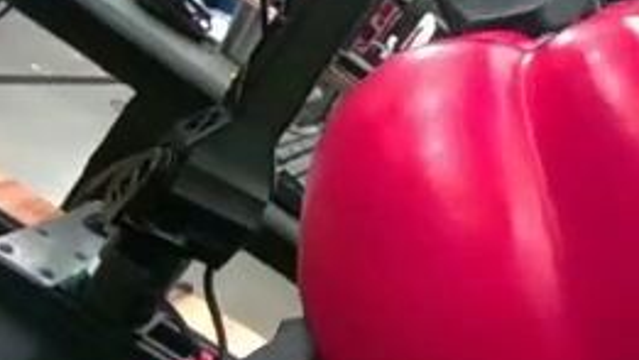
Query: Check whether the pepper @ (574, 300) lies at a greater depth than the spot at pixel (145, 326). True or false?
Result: False
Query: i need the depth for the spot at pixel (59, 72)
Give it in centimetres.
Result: 403 centimetres
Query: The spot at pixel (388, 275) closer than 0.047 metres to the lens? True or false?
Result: False
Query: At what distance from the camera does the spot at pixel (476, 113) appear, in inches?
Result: 4 inches
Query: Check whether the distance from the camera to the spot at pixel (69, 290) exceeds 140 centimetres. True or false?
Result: False
